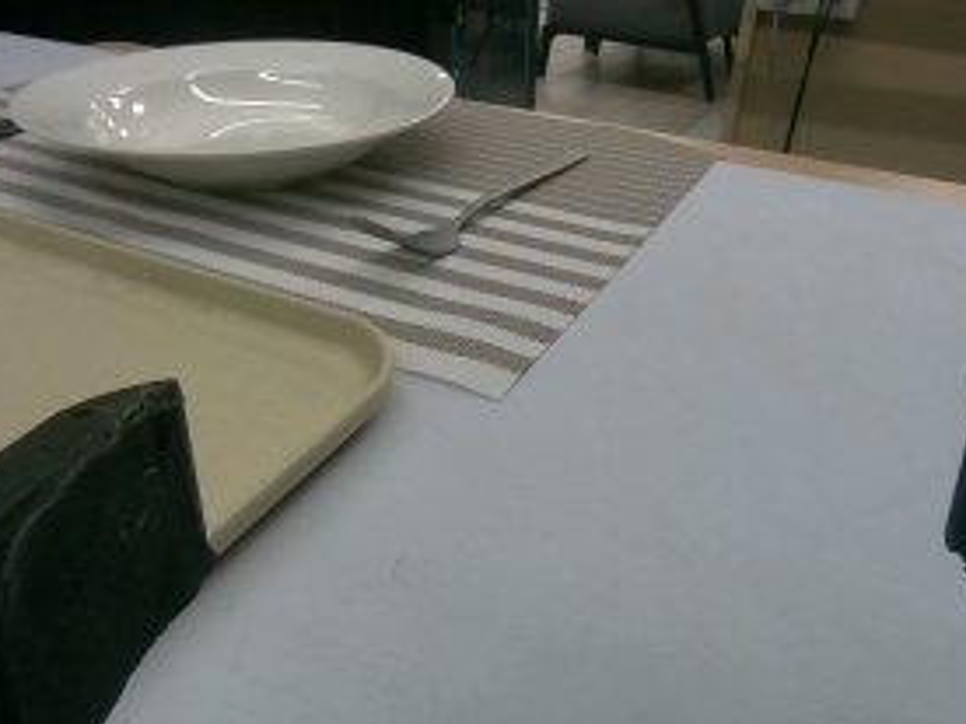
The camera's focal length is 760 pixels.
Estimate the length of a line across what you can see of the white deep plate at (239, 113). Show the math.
True span ≈ 19.1 cm
Opposite edges: (12, 115), (435, 115)
Span in pixels = 435 - 12 = 423 px
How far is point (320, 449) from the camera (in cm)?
20.1
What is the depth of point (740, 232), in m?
0.35
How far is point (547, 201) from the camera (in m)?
0.37
